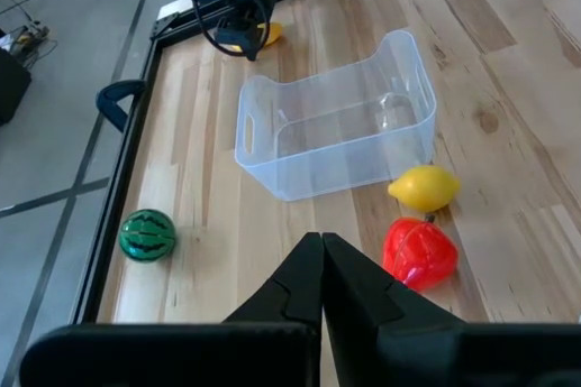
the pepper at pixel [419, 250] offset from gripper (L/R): right 0.091 m
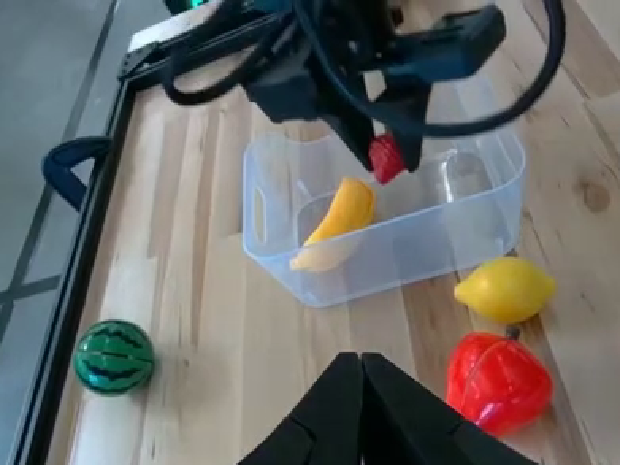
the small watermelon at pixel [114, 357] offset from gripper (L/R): left 0.173 m
